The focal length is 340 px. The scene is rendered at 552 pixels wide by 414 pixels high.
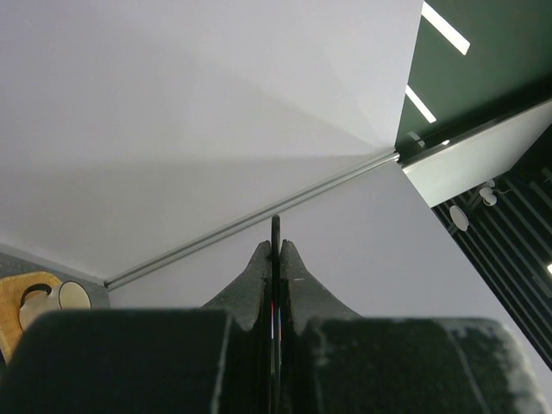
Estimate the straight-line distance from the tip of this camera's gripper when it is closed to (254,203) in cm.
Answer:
81.4

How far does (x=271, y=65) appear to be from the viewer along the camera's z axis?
0.59 meters

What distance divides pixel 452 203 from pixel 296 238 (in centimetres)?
224.8

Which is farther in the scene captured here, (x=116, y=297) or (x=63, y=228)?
(x=116, y=297)

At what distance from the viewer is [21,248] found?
0.71 metres

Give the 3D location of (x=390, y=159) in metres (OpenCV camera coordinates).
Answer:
(0.333, -0.147, 1.029)

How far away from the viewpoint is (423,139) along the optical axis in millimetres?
1636

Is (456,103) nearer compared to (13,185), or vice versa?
(13,185)

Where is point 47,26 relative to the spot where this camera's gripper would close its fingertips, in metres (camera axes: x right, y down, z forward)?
(-0.286, -0.242, 0.261)

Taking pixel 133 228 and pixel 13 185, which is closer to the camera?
pixel 13 185

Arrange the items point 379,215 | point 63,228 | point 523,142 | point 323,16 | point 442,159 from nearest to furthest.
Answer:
point 323,16, point 63,228, point 379,215, point 442,159, point 523,142

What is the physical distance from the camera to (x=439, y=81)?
4.944 ft

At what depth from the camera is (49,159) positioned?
566mm

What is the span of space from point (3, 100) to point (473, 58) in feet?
5.43

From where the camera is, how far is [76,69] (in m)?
0.47

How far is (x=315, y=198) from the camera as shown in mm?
1004

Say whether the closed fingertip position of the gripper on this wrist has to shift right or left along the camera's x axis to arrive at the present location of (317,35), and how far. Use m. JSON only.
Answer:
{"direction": "right", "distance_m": 0.065}

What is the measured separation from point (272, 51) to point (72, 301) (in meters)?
0.60

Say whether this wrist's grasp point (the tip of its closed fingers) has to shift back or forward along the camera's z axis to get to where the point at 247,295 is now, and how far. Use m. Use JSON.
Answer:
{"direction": "back", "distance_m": 0.061}

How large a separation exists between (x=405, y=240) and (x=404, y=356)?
95.4 cm

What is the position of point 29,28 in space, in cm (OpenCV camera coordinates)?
(-30.4, -21.9, 40.5)

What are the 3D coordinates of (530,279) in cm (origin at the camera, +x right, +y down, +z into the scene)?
(183.5, 52.6, 245.3)

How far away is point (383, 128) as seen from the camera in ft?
2.98

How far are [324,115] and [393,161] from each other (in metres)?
0.37

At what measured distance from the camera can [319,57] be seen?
2.031 ft

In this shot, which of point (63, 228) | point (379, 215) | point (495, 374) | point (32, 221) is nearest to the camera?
point (495, 374)

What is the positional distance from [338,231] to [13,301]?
747 mm
